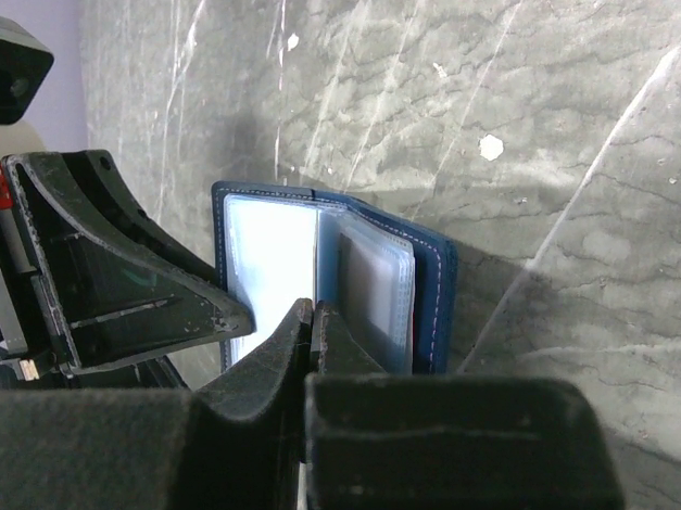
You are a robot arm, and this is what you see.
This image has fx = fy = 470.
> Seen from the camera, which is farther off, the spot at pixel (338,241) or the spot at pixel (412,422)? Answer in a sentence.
The spot at pixel (338,241) is the more distant one.
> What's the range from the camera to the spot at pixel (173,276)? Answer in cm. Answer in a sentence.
It's about 21.2 cm away.
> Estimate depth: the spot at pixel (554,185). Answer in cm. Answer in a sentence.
I'd estimate 11.6 cm.
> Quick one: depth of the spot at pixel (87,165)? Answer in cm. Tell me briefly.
Roughly 23.3 cm from the viewpoint.
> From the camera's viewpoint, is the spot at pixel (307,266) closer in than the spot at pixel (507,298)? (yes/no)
no
